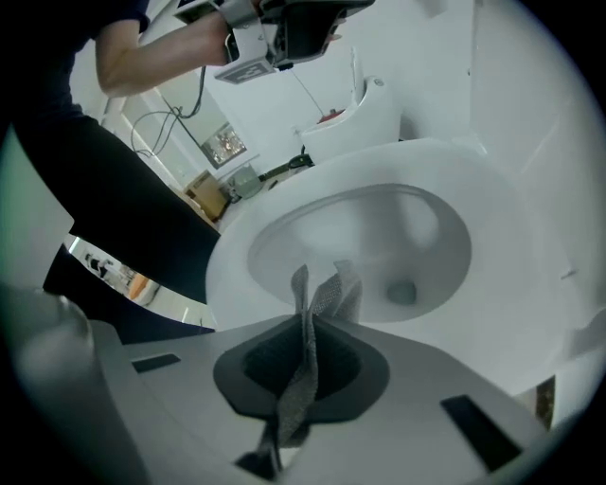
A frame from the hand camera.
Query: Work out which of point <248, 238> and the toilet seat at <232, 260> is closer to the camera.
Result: toilet seat at <232, 260>
